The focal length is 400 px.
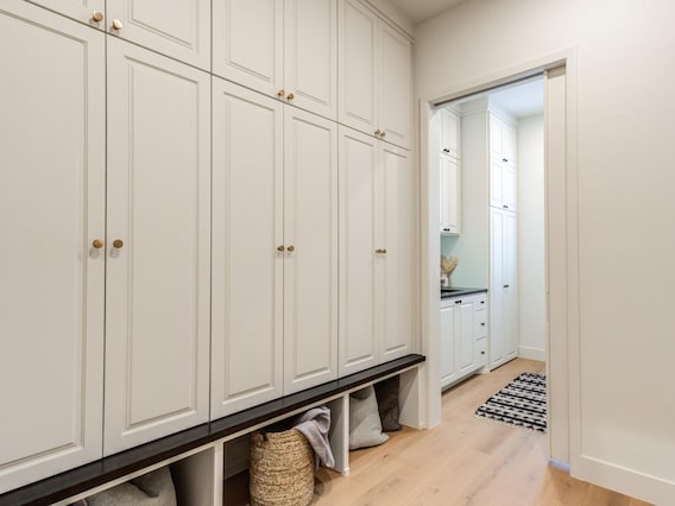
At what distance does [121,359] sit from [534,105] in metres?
4.58

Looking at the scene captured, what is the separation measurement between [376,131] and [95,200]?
64.9 inches

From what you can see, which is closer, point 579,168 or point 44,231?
point 44,231

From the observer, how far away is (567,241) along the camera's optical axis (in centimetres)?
211

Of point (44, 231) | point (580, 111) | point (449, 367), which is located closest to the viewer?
point (44, 231)

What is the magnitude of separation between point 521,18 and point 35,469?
119 inches

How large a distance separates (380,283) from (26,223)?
5.87 feet

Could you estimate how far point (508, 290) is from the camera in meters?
4.50

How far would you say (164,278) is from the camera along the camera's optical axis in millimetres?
1550

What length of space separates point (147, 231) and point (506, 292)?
4.00 metres

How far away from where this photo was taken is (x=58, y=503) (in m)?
1.23

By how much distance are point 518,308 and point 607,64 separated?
330 cm

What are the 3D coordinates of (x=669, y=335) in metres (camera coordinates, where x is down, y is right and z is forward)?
(0.39, 1.55, 1.82)

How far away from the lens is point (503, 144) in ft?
14.6

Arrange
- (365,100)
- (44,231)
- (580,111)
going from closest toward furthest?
1. (44,231)
2. (580,111)
3. (365,100)

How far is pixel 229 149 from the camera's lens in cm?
176

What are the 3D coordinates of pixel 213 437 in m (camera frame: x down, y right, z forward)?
(0.72, -0.48, 1.57)

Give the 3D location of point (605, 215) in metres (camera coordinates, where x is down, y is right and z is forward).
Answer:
(-0.19, 1.37, 2.00)

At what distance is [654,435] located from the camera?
1861mm

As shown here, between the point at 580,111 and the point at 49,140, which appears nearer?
the point at 49,140

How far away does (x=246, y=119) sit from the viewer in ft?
5.96

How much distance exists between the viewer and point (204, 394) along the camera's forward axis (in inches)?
65.3

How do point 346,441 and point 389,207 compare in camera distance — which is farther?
point 389,207
